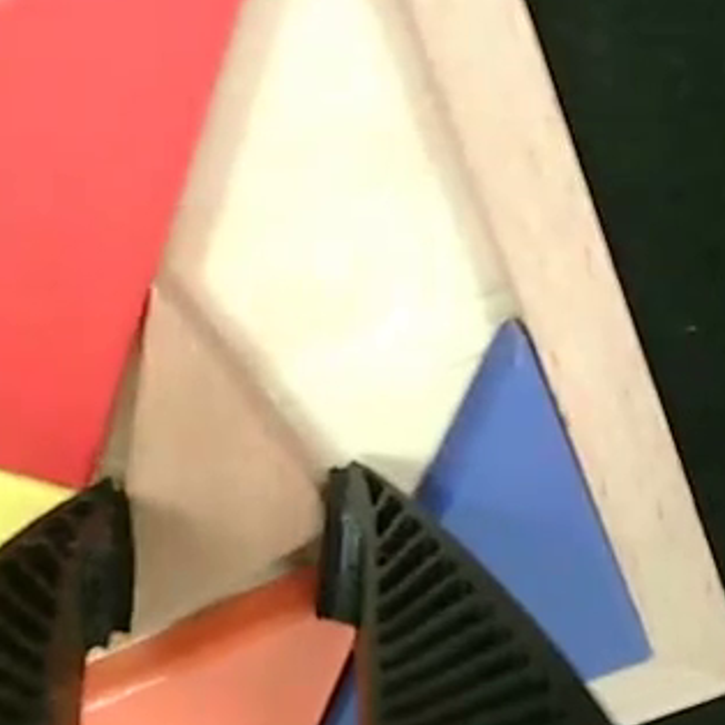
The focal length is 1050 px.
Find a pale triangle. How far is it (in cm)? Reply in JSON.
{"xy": [225, 492], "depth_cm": 13.3}
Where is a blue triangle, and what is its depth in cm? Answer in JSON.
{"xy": [502, 483], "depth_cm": 13.1}
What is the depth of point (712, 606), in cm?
13.9
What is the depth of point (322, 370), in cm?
12.9
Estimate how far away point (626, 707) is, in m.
0.15
